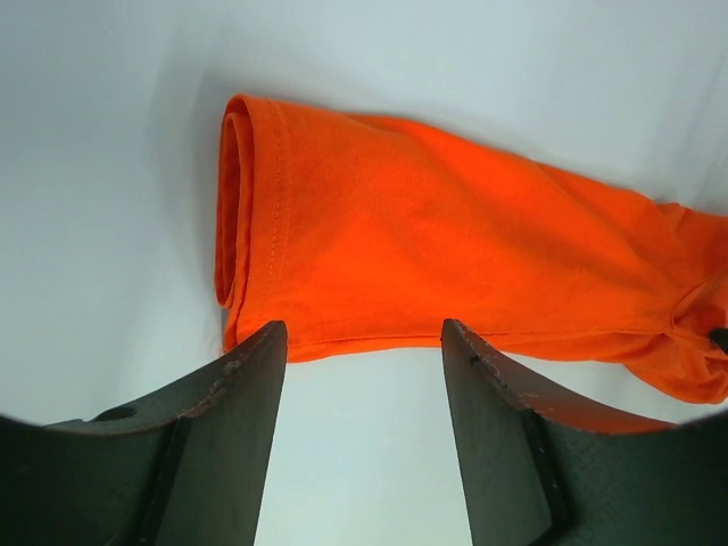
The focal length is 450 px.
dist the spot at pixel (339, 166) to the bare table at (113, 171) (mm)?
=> 100 millimetres
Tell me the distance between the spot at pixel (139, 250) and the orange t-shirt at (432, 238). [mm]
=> 152 millimetres
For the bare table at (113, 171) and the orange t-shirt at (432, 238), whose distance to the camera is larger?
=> the orange t-shirt
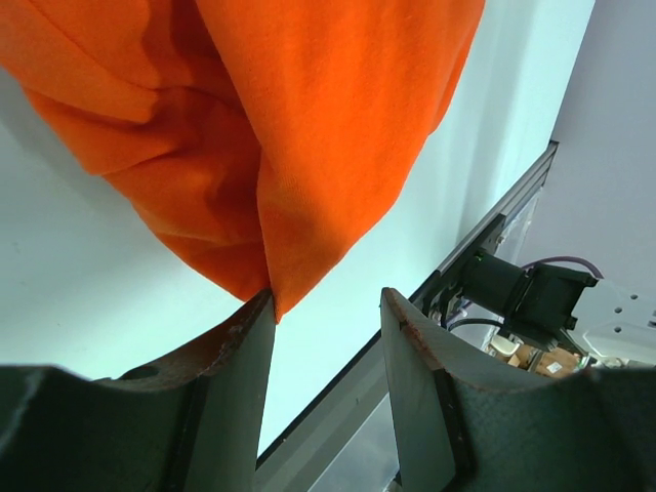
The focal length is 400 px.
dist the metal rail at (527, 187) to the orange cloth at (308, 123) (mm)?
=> 579 millimetres
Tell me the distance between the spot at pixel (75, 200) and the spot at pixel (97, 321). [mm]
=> 48 millimetres
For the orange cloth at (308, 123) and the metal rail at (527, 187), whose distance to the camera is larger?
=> the metal rail
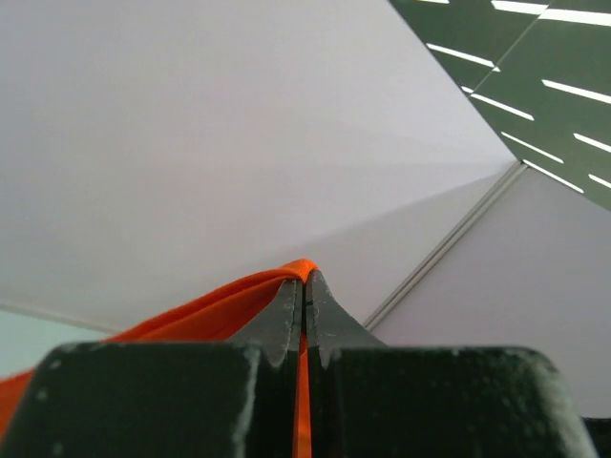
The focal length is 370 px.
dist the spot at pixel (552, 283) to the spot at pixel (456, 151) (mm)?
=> 392 millimetres
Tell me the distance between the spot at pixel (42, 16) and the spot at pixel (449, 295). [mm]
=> 1075 millimetres
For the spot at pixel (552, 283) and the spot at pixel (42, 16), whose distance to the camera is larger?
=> the spot at pixel (552, 283)
